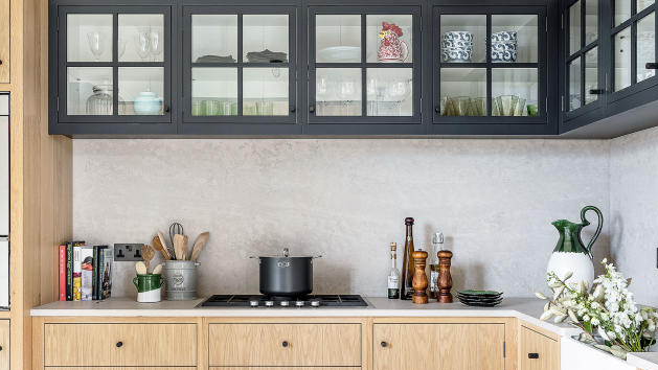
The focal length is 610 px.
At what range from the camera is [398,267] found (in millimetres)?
3114

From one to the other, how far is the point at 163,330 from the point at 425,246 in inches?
54.4

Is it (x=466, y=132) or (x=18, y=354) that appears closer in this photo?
(x=18, y=354)

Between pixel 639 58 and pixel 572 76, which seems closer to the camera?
pixel 639 58

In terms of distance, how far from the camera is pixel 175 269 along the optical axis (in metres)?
2.86

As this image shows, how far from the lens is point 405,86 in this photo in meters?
2.86

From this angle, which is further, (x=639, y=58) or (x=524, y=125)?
(x=524, y=125)

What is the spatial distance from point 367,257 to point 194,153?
1.03 m

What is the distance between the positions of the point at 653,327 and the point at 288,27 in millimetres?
1889

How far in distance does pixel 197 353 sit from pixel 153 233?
31.0 inches

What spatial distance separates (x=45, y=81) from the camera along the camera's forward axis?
271 cm

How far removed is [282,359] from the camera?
2.53 metres

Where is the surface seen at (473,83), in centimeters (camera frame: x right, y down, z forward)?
(65, -46, 289)

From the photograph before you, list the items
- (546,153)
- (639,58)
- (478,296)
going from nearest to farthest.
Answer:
(639,58)
(478,296)
(546,153)

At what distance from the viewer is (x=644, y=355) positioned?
1668 mm

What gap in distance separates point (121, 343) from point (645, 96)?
7.10 feet

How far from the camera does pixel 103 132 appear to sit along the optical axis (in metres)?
2.76

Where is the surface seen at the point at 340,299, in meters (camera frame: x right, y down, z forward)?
(0.05, 0.54, 2.86)

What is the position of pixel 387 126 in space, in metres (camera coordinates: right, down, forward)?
(0.26, -0.26, 2.85)

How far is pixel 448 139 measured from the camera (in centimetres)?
317

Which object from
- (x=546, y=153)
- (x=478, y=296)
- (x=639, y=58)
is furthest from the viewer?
(x=546, y=153)

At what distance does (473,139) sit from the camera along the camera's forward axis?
3.19m

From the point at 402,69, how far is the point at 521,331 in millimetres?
1260
